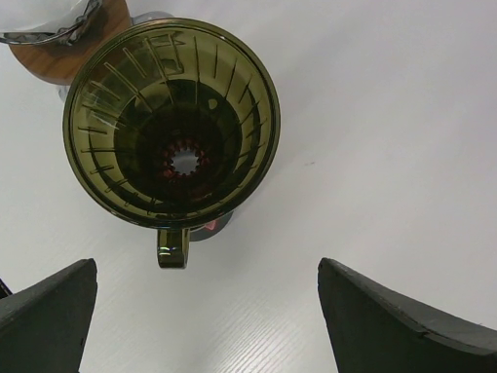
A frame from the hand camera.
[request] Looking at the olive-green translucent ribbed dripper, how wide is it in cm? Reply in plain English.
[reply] The olive-green translucent ribbed dripper: about 10.5 cm.
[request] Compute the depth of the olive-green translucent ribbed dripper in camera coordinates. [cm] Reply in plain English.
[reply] Depth: 24.5 cm.
